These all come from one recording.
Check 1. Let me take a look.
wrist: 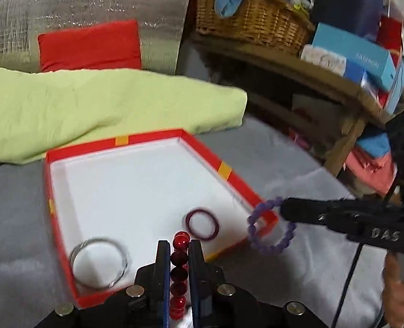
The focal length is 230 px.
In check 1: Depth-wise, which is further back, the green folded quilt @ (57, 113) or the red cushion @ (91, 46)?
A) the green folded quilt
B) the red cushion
B) the red cushion
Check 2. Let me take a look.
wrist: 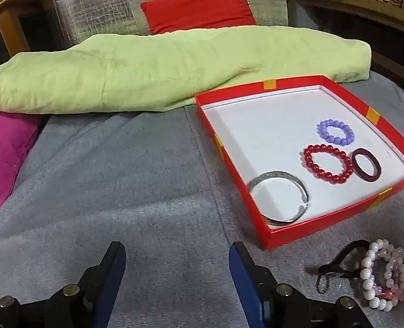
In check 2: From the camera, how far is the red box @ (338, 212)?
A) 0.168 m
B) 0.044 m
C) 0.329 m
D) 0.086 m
A) 0.168 m
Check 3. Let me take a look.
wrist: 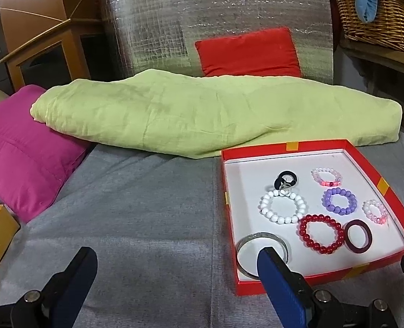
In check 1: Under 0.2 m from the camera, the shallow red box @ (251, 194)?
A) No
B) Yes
A) No
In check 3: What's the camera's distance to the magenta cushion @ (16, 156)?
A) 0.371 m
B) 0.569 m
A) 0.371 m
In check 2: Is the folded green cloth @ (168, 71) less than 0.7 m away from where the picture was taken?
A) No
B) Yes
B) Yes
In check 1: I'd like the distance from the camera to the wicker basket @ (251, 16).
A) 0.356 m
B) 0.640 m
B) 0.640 m
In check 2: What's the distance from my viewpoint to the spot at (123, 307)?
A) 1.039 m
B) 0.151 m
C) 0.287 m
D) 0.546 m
B) 0.151 m
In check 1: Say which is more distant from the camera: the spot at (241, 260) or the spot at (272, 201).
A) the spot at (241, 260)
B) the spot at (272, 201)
A) the spot at (241, 260)
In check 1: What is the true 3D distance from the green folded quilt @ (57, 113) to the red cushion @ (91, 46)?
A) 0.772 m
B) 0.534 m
B) 0.534 m
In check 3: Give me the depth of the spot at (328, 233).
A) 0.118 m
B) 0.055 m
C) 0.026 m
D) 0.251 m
D) 0.251 m
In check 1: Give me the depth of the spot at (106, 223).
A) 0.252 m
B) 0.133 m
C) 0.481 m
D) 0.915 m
A) 0.252 m
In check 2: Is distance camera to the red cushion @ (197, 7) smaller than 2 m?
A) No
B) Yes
B) Yes
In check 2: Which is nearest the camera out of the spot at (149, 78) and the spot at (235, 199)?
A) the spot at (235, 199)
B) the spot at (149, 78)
A) the spot at (235, 199)
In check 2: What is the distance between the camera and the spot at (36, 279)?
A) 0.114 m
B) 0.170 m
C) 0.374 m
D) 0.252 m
B) 0.170 m
